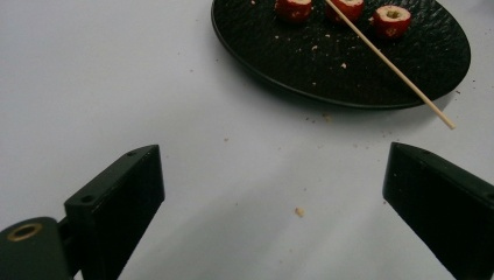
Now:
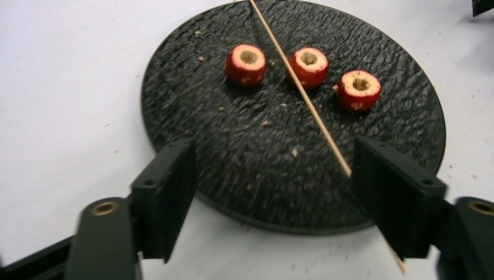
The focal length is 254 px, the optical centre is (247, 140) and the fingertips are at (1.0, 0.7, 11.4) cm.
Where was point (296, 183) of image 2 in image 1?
[350, 84]
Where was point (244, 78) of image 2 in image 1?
[294, 13]
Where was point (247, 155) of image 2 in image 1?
[305, 66]
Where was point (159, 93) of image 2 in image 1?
[225, 22]
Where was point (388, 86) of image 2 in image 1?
[414, 21]
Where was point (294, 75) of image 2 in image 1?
[336, 9]
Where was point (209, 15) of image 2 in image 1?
out of view
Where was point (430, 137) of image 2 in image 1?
[456, 50]
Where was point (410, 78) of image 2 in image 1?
[432, 14]
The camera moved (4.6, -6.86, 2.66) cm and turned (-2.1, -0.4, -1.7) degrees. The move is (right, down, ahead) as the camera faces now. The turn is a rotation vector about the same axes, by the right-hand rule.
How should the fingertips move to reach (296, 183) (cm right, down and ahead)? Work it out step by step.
In image 1: (350, 84)
Lens distortion: small
Corrected for the turn = (350, 84) rotated by (2.1, 0.4, 1.7) degrees = (355, 77)
Disparity in y = 77 - 183 = -106 px
Pixels from centre = 77 - 140 = -63 px
Depth = (focal length × move down - pixels from centre × move ahead) / disparity = (254 × (-6.86) - (-63) × 2.66) / (-106) = (-1742.44 - (-167.58)) / (-106) = -1574.86 / (-106) = 14.9 cm
Right of the camera = (x - centre x) × depth / focal length = (296 - 247) × 14.9 / 254 = 2.9 cm
Down from the camera = (y - centre y) × depth / focal length = (183 - 140) × 14.9 / 254 = 2.5 cm
Offset = (right, down, depth) - fingertips = (2.9, 2.5, 14.9) - (1.0, 0.7, 11.4) = (1.9, 1.8, 3.5) cm
Between the fingers? no
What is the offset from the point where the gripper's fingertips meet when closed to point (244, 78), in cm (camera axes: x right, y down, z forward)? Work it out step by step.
In image 1: (294, 13)
Lens distortion: small
Corrected for the turn = (294, 13) rotated by (2.1, 0.4, 1.7) degrees = (301, 2)
Disparity in y = 2 - 78 = -76 px
Pixels from centre = 2 - 140 = -138 px
Depth = (focal length × move down - pixels from centre × move ahead) / disparity = (254 × (-6.86) - (-138) × 2.66) / (-76) = (-1742.44 - (-367.08)) / (-76) = -1375.36 / (-76) = 18.1 cm
Right of the camera = (x - centre x) × depth / focal length = (244 - 247) × 18.1 / 254 = -0.2 cm
Down from the camera = (y - centre y) × depth / focal length = (78 - 140) × 18.1 / 254 = -4.4 cm
Offset = (right, down, depth) - fingertips = (-0.2, -4.4, 18.1) - (1.0, 0.7, 11.4) = (-1.2, -5.1, 6.7) cm
Between the fingers? no
